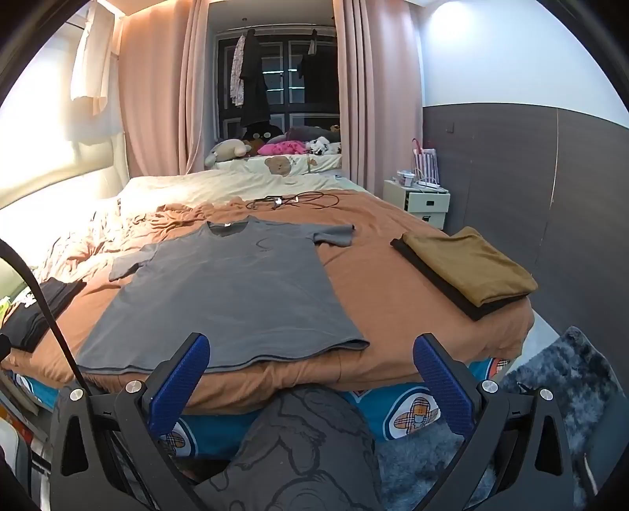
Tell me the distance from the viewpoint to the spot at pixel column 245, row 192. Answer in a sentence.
I'd estimate 125.7 cm.

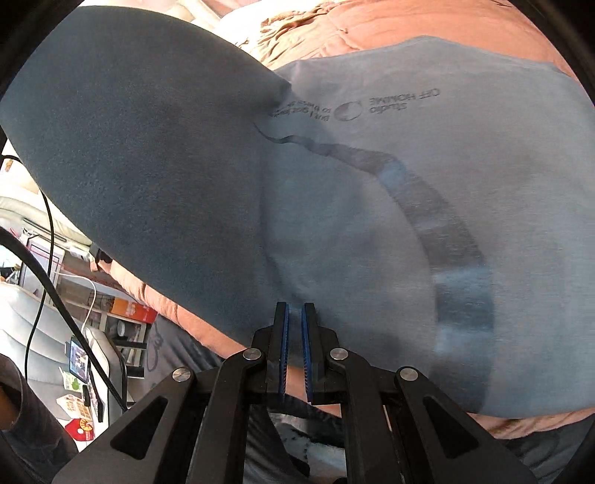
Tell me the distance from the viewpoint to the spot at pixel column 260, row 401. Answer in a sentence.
I'd estimate 6.8 cm.

